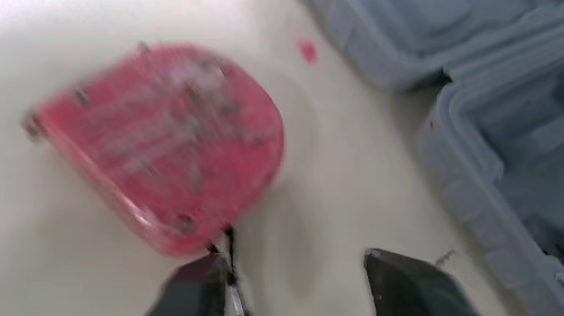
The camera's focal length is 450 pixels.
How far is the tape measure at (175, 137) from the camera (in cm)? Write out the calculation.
Actual size ≈ 5.4 cm
Edge pixels: (105, 71), (248, 206)
Apparent size = √((248 - 105)² + (206 - 71)²) = 197 px
Depth = focal length × actual size / apparent size = 450 × 5.4 / 197 = 12.3 cm
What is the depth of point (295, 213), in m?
0.133
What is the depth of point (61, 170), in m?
0.118
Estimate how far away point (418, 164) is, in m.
0.149
